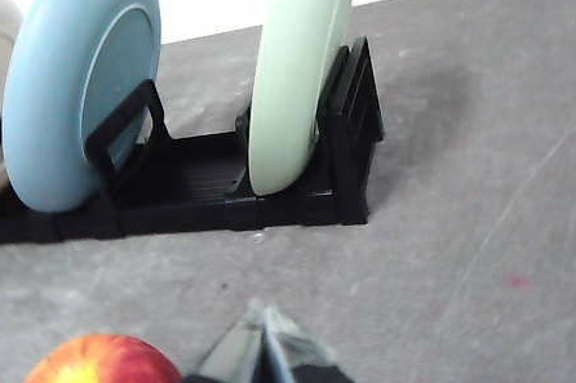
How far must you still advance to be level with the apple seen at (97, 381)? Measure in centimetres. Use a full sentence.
The apple seen at (97, 381) lies ahead of the gripper tips, along the gripper axis, by 7.5 cm.
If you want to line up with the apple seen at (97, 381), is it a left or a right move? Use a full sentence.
To center on the apple seen at (97, 381), the arm must translate left.
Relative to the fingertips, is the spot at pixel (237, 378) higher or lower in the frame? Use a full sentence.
The spot at pixel (237, 378) is lower in the frame.
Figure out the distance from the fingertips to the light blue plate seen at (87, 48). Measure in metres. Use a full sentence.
The light blue plate seen at (87, 48) sits 0.272 m from the gripper's fingertips.
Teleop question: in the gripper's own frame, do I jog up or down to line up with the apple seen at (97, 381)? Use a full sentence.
For pointing at the apple seen at (97, 381), the required vertical shift in the gripper frame is down.
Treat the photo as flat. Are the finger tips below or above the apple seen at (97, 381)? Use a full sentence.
The finger tips appear above the apple seen at (97, 381) in the photo.
